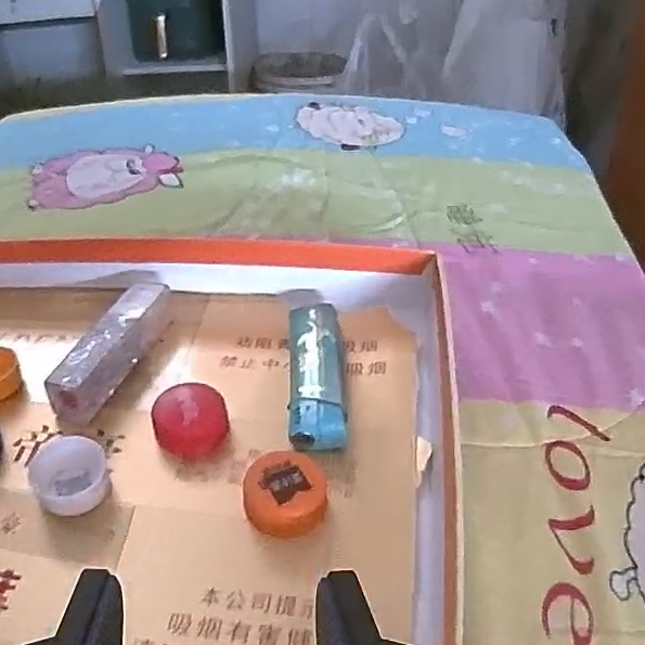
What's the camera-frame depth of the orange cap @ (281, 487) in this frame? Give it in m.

0.229 m, roughly.

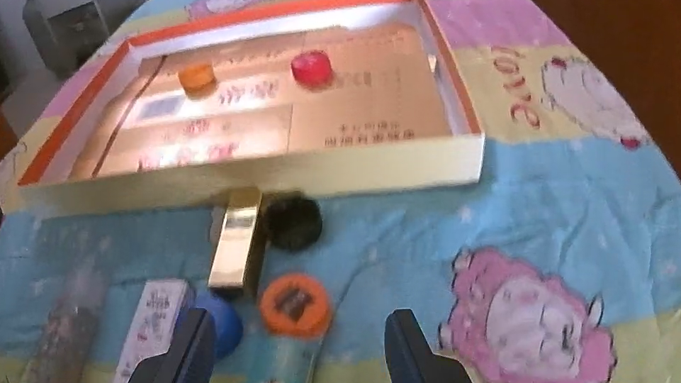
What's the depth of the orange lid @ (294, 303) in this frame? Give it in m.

0.183 m, roughly.

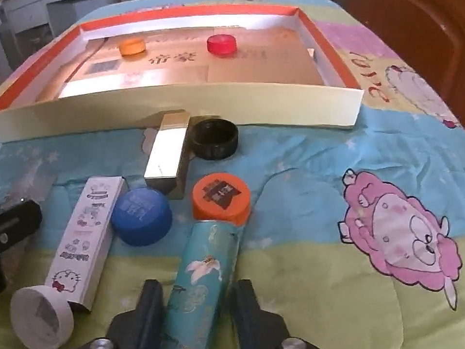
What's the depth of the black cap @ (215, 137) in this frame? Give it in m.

0.180 m, roughly.

